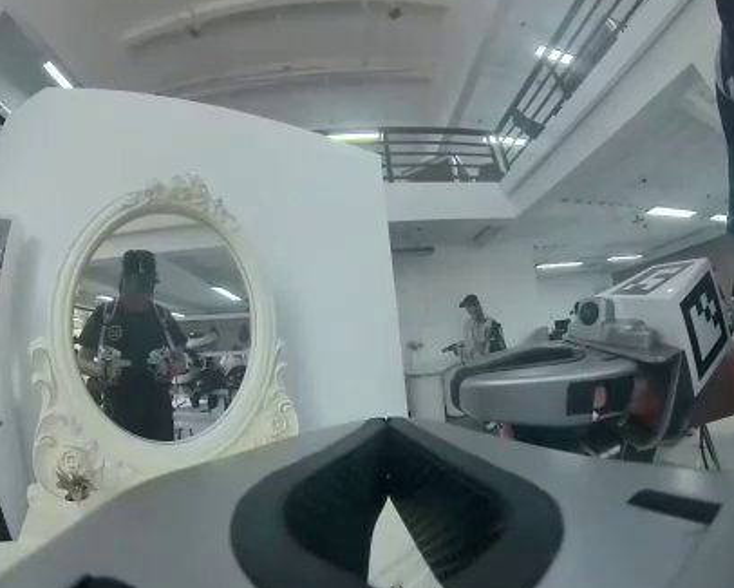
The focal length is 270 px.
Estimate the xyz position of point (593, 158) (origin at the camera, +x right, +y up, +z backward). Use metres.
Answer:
(1.830, 1.094, -1.664)

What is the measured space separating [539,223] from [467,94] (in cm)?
247.3

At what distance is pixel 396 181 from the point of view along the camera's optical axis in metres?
2.95

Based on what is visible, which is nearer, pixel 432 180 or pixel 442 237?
pixel 432 180

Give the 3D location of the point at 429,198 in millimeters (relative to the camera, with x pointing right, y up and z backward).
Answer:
(648, 1002, -2703)

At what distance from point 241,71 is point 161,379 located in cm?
566.9

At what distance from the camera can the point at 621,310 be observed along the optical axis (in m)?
0.15

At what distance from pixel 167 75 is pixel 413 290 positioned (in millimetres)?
5747

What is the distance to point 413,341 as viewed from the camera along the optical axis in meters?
3.65

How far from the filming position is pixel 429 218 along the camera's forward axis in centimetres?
266.9

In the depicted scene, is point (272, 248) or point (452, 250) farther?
point (452, 250)

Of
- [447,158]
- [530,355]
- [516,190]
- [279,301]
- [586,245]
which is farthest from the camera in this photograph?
[586,245]

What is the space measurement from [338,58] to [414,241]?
3.73 m

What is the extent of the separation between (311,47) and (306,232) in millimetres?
4761

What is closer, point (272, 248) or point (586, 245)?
point (272, 248)

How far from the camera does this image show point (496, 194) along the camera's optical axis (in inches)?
110.70

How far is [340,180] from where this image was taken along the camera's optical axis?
1.20 metres

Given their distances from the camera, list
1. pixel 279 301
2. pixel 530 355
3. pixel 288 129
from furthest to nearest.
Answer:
1. pixel 288 129
2. pixel 279 301
3. pixel 530 355

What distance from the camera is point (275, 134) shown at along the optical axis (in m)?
1.21

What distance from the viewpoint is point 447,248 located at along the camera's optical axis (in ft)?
13.02

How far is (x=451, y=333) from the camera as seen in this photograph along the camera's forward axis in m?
3.75

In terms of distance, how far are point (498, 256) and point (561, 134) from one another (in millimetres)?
2460

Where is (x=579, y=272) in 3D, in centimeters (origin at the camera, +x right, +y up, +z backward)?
(419.5, 41.1, -454.7)
